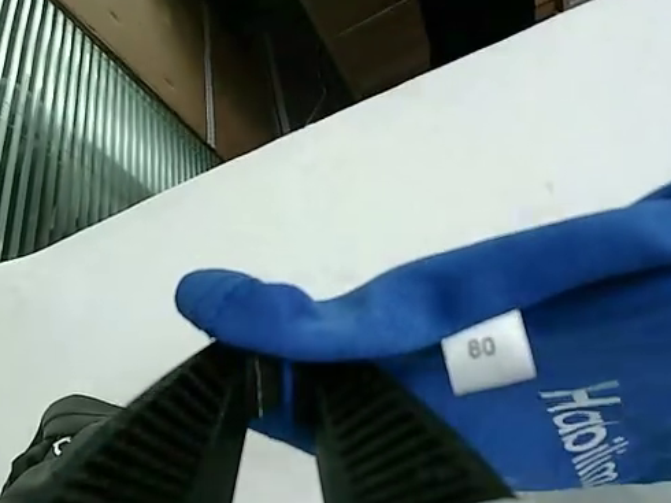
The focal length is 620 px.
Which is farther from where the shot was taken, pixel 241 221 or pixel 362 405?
pixel 241 221

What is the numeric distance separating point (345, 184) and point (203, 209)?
14.0 centimetres

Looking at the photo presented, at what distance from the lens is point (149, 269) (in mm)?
552

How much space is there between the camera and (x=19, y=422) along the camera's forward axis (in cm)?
52.5

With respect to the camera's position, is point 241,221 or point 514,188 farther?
point 241,221

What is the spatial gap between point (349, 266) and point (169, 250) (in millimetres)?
182

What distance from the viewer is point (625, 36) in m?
0.466

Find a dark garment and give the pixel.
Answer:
(60,436)

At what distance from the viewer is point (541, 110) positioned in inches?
18.31

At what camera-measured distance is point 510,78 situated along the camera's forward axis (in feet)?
1.609

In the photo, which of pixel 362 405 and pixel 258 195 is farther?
pixel 258 195

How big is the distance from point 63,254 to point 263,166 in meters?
0.226

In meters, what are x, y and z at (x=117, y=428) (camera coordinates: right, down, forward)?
(-0.033, 0.027, 0.094)

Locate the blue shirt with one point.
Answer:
[560,321]

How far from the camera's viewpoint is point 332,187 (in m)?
0.512

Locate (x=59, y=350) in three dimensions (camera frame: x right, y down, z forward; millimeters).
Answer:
(-247, 88, 548)

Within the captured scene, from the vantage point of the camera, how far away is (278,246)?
50.5 centimetres

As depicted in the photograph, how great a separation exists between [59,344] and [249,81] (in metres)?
1.476

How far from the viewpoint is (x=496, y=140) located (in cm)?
46.9

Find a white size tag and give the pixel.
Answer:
(488, 351)
